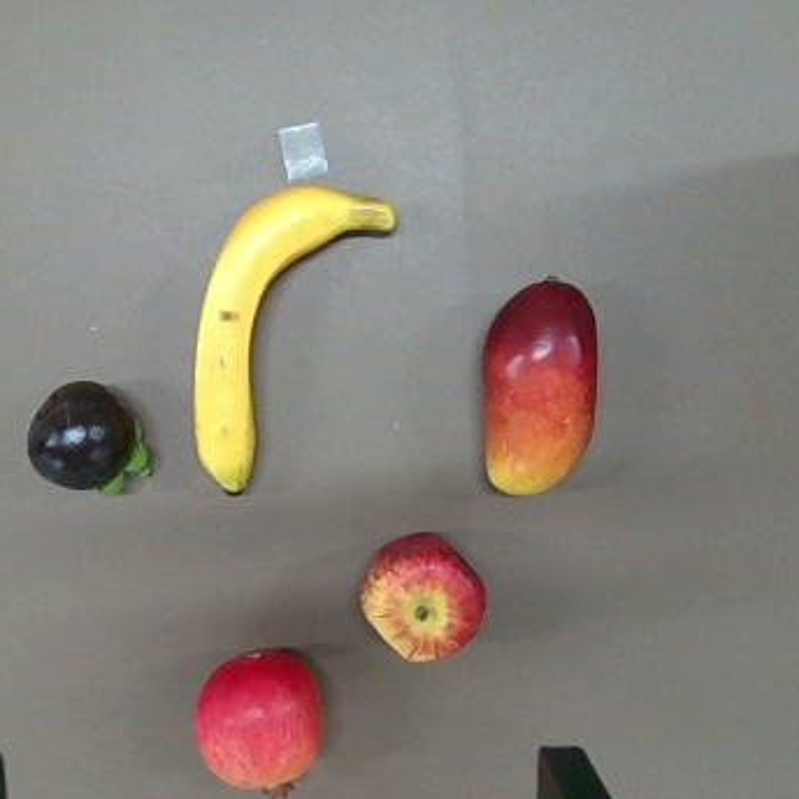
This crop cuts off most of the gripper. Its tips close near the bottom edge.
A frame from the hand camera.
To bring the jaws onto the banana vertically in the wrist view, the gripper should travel nine centimetres up.
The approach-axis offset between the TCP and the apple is thirty-three centimetres.
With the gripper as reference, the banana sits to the left.
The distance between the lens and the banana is fifty-one centimetres.
